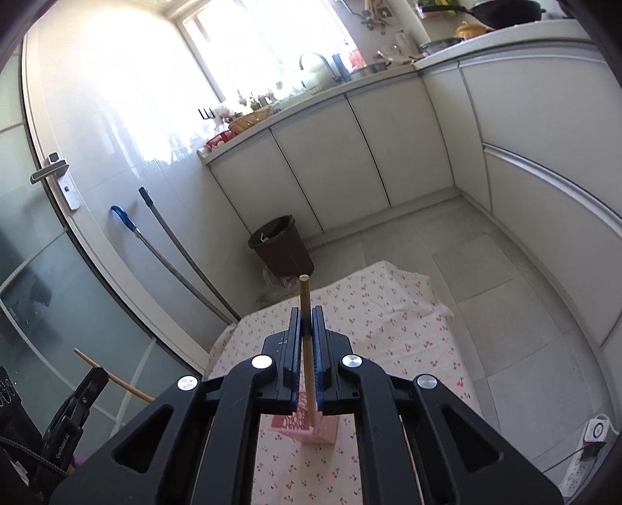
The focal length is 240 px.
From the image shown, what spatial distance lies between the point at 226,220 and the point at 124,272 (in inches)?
30.55

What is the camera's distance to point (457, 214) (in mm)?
1069

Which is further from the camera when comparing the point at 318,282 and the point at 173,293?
the point at 318,282

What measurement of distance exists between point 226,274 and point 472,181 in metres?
1.247

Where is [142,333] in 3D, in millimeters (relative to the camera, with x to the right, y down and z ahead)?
(-429, 200, 494)

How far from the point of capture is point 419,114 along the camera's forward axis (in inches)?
36.80

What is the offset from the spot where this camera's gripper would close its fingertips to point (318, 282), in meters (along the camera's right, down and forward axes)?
(0.057, 0.090, 1.065)

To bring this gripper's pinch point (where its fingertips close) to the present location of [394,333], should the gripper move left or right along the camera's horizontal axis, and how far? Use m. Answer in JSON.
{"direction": "right", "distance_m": 0.181}

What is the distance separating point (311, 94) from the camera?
4.249 feet

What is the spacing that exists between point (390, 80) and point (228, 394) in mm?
1263

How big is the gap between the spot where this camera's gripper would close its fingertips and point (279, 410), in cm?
6.5

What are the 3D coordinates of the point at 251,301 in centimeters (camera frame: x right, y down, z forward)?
(-28.0, 22.7, 118.2)

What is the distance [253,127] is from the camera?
41.36 inches

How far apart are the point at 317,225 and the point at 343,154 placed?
1.409 ft

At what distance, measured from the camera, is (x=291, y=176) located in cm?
119.8

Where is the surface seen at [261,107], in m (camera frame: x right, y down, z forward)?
(-0.336, -1.095, 1.483)

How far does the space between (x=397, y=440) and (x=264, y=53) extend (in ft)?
6.676

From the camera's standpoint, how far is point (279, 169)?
1179 mm

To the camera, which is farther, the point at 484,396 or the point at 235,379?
the point at 484,396

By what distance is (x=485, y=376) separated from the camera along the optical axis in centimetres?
46.2

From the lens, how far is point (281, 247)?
3.660 ft

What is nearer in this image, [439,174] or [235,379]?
[235,379]

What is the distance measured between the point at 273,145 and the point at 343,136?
351 millimetres

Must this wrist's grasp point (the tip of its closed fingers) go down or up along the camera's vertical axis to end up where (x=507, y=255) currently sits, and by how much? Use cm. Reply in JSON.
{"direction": "up", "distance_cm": 4.1}

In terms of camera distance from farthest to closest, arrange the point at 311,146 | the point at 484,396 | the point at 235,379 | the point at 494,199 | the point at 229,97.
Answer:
1. the point at 229,97
2. the point at 311,146
3. the point at 494,199
4. the point at 484,396
5. the point at 235,379

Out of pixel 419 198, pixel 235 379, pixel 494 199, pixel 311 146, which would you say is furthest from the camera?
pixel 419 198

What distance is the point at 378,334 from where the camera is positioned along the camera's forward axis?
467 millimetres
